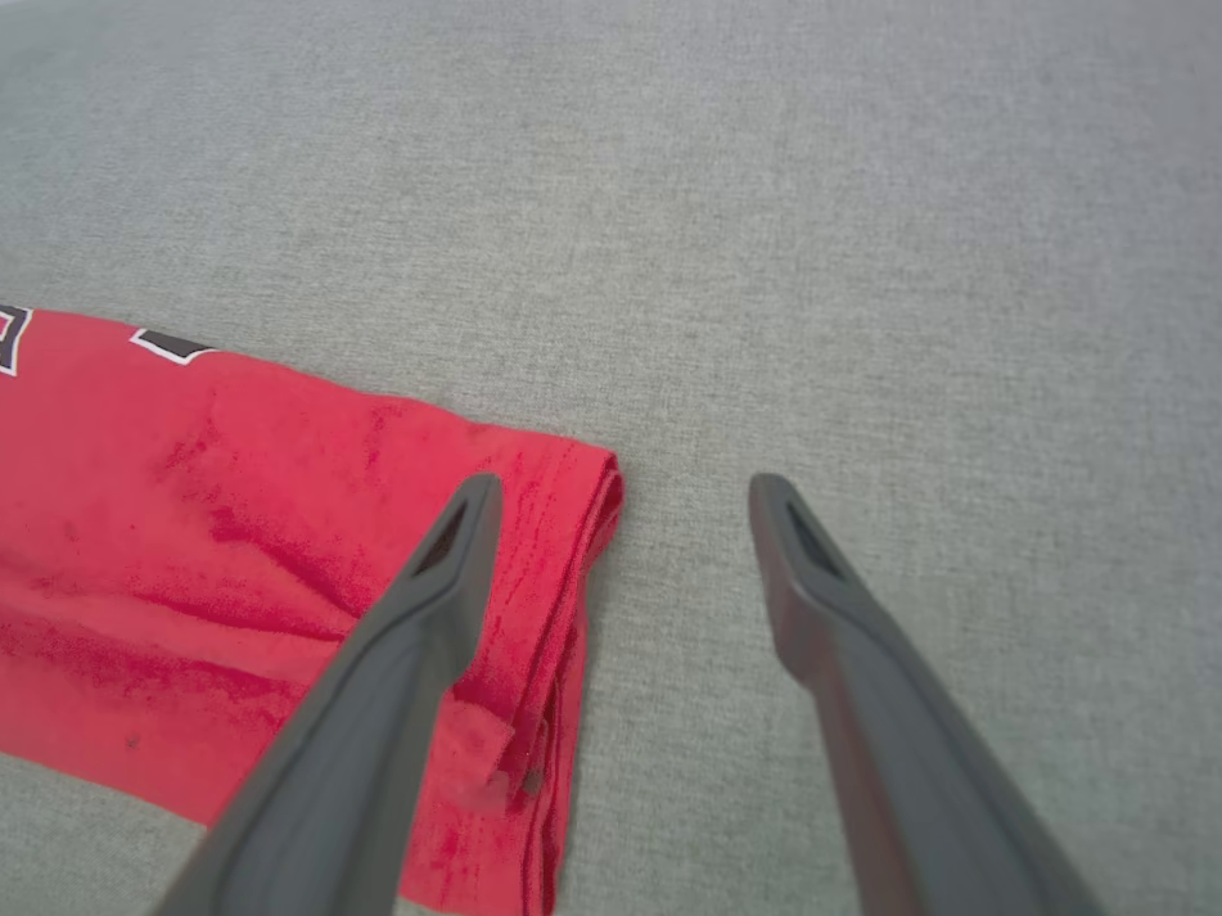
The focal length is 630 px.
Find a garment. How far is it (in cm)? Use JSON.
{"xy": [118, 540], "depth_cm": 19.2}
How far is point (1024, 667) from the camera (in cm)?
15.4
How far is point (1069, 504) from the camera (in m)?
0.166
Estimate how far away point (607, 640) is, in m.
0.171
